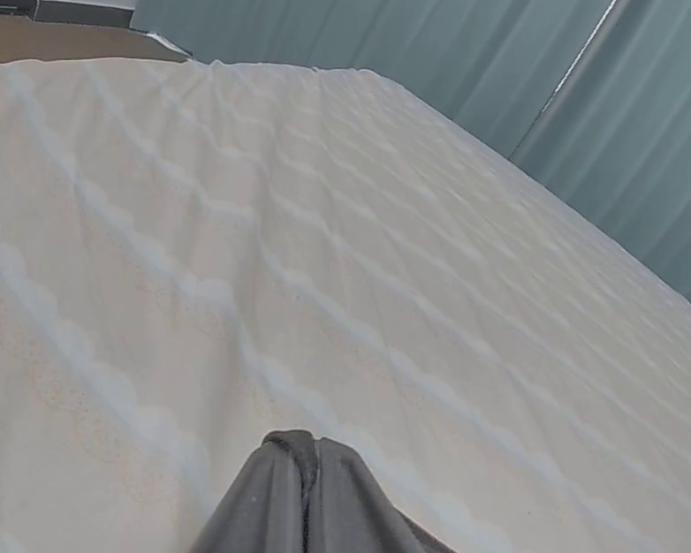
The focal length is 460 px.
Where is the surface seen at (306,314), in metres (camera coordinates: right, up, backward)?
(-0.024, -0.023, -0.278)

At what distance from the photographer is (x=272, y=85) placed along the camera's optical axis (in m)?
0.558

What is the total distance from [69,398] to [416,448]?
17.1 centimetres

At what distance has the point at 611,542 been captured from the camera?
253 mm

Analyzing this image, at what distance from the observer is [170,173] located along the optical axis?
1.031 feet

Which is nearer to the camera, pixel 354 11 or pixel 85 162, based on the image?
pixel 85 162

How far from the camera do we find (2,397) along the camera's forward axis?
14.8cm

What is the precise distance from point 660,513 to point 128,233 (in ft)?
1.398

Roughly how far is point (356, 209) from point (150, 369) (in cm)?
27.0

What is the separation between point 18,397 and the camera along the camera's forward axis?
152mm

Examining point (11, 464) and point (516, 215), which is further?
point (516, 215)

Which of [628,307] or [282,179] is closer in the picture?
[282,179]

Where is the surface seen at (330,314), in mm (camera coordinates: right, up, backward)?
(-10, -24, -289)

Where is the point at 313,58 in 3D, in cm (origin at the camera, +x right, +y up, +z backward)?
(-10.7, 76.2, -149.1)

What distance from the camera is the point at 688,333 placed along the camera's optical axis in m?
0.735

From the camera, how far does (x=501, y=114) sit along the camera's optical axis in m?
1.291

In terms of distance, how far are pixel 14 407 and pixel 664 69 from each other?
1504 millimetres

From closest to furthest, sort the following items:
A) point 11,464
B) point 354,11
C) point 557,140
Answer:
point 11,464, point 557,140, point 354,11

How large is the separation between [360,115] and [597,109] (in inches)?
34.65

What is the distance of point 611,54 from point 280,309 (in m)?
1.310

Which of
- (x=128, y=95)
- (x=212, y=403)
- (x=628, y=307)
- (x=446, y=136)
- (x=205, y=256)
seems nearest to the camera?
(x=212, y=403)

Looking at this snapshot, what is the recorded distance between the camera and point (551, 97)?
120.9cm

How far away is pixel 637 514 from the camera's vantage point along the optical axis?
285mm
